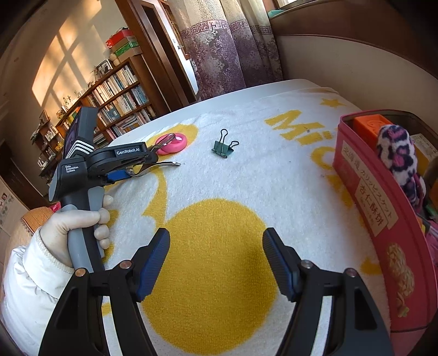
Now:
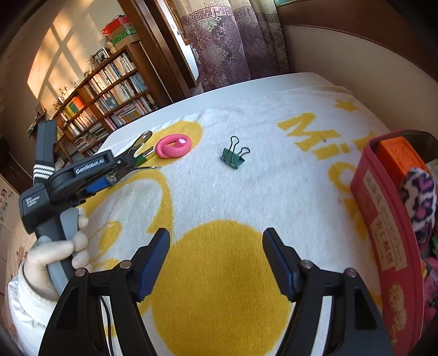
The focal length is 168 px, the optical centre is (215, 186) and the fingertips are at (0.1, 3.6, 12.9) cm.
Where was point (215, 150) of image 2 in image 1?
[208, 145]
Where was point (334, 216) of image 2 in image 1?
[317, 189]
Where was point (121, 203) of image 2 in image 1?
[121, 194]
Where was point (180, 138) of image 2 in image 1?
[177, 136]
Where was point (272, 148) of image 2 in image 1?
[259, 140]
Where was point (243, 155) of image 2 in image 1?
[232, 147]
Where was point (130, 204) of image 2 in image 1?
[128, 194]
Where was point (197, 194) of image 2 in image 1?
[189, 180]
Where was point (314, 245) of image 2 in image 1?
[299, 215]
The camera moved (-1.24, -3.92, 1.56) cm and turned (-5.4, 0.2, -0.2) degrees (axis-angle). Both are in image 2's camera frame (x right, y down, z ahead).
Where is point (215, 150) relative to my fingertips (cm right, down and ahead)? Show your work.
Same point in image 1: (208, 145)
Lens distortion: small
Corrected for the turn = (208, 145) rotated by (5.4, -0.2, 0.2) degrees = (207, 128)
Parallax in y = 128 - 150 = -22 px
Pixels from centre = 128 - 186 = -58 px
Depth = (focal length × move down - pixels from centre × move ahead) / parallax = (168 × (-3.92) - (-58) × 1.56) / (-22) = (-658.56 - (-90.48)) / (-22) = -568.08 / (-22) = 25.8 cm
Right of the camera ≈ 0.1 cm
Down from the camera ≈ -5.7 cm
From the fingertips = (right, down, depth) - fingertips = (0.1, -5.7, 25.8) - (0.1, 3.6, 12.9) = (0.0, -9.3, 12.9) cm
Between the fingers? no
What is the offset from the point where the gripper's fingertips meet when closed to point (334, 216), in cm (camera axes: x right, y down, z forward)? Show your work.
Same point in image 1: (317, 189)
Lens distortion: too large to triangulate
Depth by eye ≈ 13.2 cm
Right of the camera ≈ 11.6 cm
Down from the camera ≈ 2.9 cm
From the fingertips = (right, down, depth) - fingertips = (11.6, 2.9, 13.2) - (0.1, 3.6, 12.9) = (11.5, -0.7, 0.3) cm
Between the fingers? no
